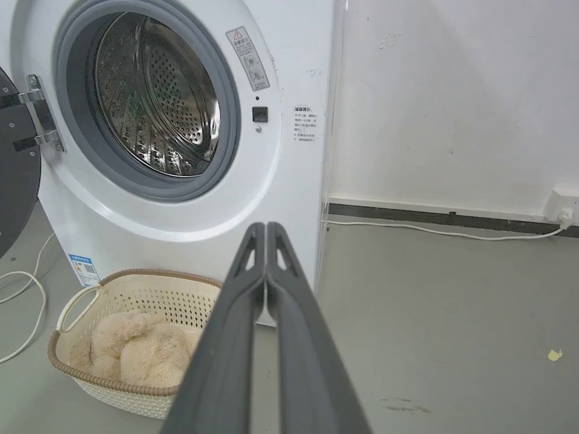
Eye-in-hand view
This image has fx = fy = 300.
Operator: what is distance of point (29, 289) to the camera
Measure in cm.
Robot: ~74.9 centimeters
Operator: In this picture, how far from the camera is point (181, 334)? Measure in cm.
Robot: ~54.7 centimeters
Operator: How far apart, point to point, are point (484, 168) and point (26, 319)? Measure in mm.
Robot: ~1317 millimeters
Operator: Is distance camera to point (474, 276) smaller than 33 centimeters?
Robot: no
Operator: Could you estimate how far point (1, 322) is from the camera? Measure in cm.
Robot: ~64.7 centimeters
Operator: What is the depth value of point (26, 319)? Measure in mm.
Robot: ~660 millimeters
